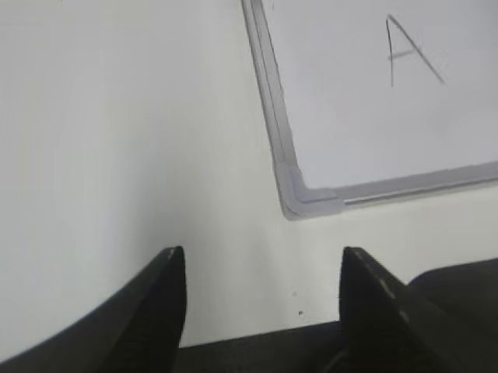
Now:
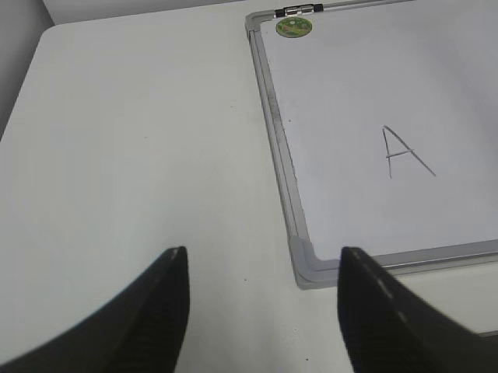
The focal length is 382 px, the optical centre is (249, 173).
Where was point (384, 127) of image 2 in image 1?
[388, 18]
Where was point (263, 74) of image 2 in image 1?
out of view
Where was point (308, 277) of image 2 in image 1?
[296, 209]
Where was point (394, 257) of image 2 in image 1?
[391, 183]
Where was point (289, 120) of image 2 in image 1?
[273, 9]
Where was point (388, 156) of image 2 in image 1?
[391, 57]
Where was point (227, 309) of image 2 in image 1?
[208, 246]
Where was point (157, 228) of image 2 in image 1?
[120, 154]
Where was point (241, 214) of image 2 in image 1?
[218, 135]
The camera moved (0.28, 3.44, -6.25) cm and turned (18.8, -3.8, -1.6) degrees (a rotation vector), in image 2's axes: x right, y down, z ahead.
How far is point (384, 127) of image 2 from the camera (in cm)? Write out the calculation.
Same point in image 1: (388, 18)
Lens distortion: small
Corrected for the turn = (388, 18) rotated by (-18.8, 3.8, 1.6) degrees = (409, 153)
Parallax in y = 153 − 127 = 26 px
Pixels from centre = 153 − 173 = -20 px
Depth = (focal length × move down − pixels from centre × move ahead) / parallax = (382 × 3.44 − (-20) × (-6.25)) / 26 = (1314.08 − 125) / 26 = 1189.08 / 26 = 45.7 cm
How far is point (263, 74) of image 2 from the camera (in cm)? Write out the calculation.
Same point in image 1: out of view, so can't triangulate
Estimated depth ≈ 52.2 cm
